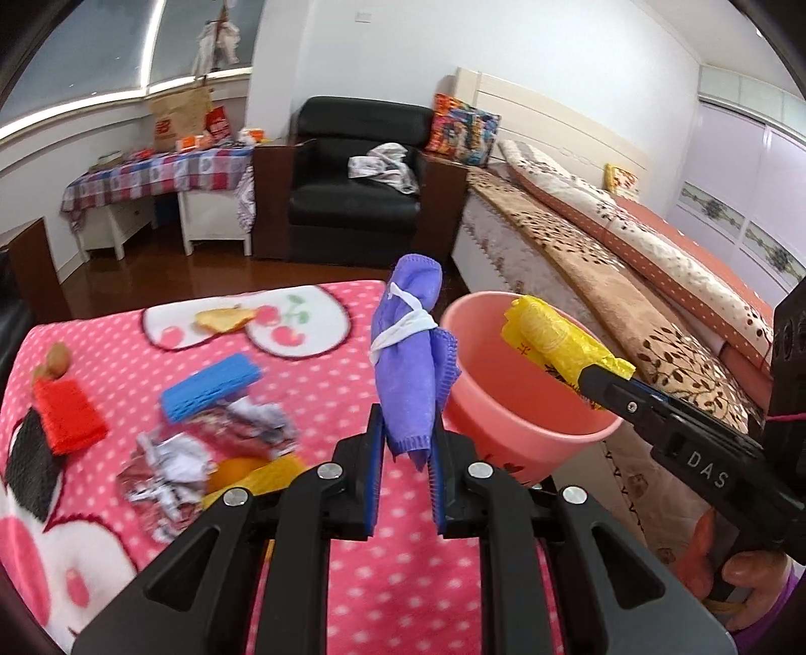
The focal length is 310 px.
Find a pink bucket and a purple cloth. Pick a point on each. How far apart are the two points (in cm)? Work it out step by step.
Pink bucket: at (483, 403), depth ~ 23.1 cm
Purple cloth: at (407, 363), depth ~ 11.7 cm
Difference in the image plane ~ 7.4 cm
Depth difference = 23.1 - 11.7 = 11.4 cm
Total distance = sqrt(difference in the image plane**2 + depth difference**2) = sqrt(7.4**2 + 11.4**2) = 13.6 cm
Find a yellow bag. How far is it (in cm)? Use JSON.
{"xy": [554, 343], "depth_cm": 17.0}
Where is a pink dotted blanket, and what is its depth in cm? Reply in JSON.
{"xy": [393, 580], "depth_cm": 14.7}
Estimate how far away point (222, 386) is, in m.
0.206
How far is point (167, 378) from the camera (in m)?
0.221
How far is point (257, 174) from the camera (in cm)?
103.7
